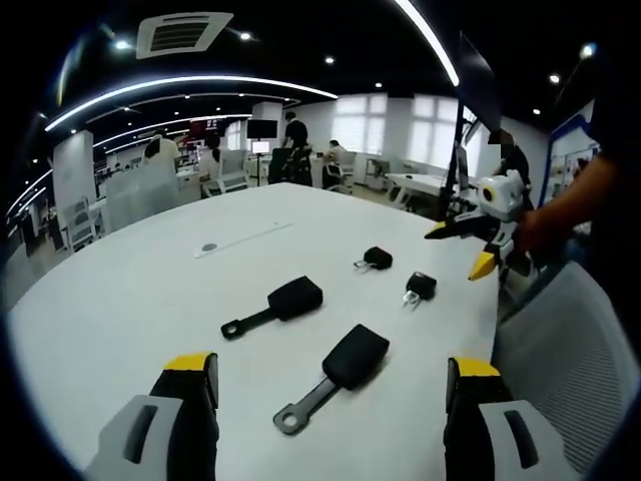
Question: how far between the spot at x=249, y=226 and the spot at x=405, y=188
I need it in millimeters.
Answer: Straight line: 1970mm.

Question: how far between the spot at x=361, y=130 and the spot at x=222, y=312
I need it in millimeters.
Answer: Straight line: 4605mm.

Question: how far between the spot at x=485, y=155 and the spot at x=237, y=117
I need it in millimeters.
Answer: Straight line: 6147mm.

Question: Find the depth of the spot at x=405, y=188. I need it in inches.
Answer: About 84.0in from the camera.

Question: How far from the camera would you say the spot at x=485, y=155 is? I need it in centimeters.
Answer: I'd say 253.6cm.

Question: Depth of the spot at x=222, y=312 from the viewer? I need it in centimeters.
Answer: Roughly 29.6cm from the viewpoint.

